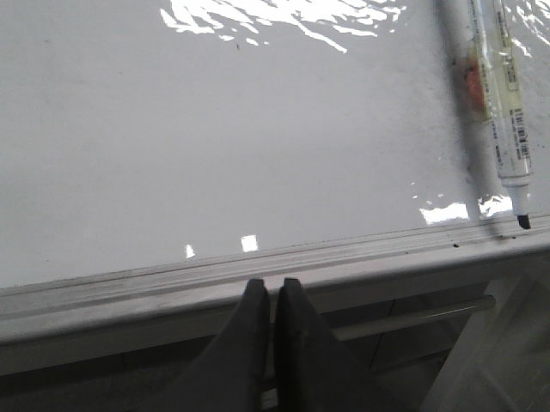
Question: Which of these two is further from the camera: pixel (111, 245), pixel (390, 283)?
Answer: pixel (390, 283)

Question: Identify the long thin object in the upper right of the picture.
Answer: A white marker or pen with a black tip

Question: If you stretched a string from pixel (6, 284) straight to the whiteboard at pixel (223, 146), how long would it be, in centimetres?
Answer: 9.5

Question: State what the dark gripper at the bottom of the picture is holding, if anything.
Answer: The gripper does not appear to be holding anything.

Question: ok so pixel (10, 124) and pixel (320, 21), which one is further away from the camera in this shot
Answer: pixel (320, 21)

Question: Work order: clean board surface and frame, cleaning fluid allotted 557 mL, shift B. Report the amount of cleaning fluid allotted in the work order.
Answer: The work order allots 557 mL of cleaning fluid.

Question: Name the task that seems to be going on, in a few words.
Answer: Unclear, possibly reaching for a marker

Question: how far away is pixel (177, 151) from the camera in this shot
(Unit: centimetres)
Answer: 17.4

